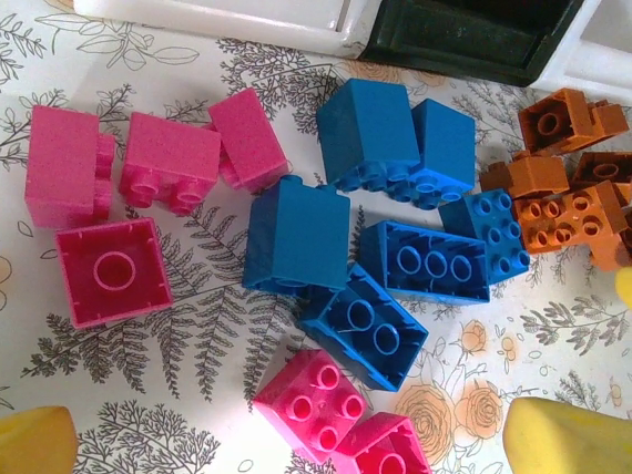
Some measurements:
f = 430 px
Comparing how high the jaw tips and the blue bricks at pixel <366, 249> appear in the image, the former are lower.
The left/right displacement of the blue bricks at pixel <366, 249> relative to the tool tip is 3.7 centimetres to the right.
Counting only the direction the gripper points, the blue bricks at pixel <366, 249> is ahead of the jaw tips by 11.5 centimetres.
